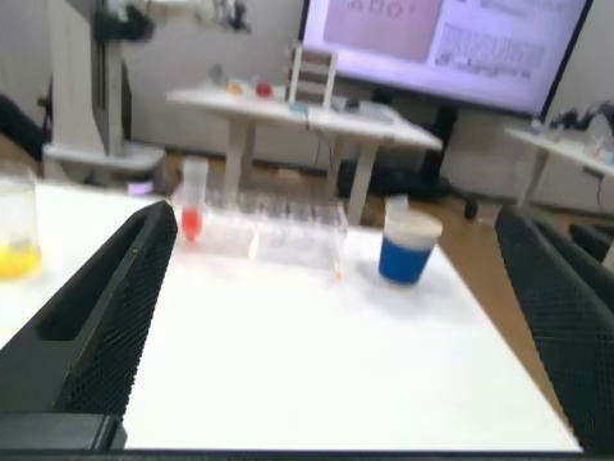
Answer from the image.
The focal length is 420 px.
the surface at (339, 306) distance from lens = 20.3in.
the surface at (261, 393) distance from lens = 14.6in.
the surface at (188, 368) distance from lens = 15.1in.
the surface at (170, 146) distance from lens = 139.4in.
the surface at (348, 416) distance from lens = 14.3in.
the surface at (568, 88) distance from lens = 128.3in.
range to the surface at (177, 374) = 14.7in.
